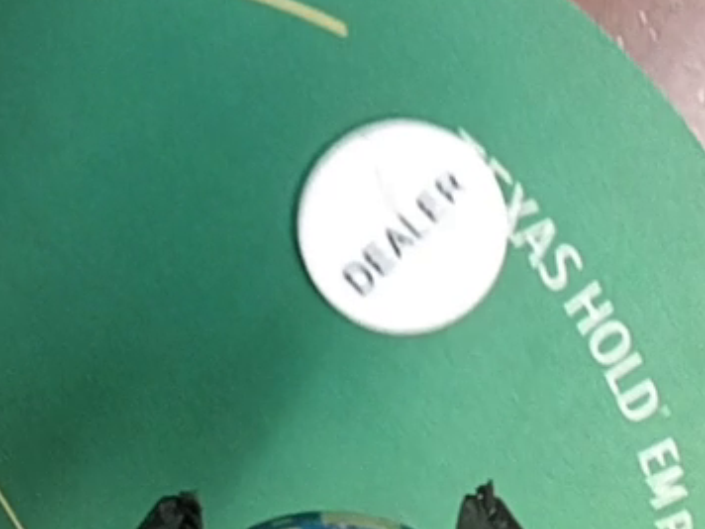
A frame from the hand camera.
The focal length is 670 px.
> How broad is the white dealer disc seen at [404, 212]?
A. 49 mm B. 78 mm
A. 49 mm
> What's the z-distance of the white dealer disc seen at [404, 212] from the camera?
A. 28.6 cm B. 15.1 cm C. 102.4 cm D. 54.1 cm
B. 15.1 cm
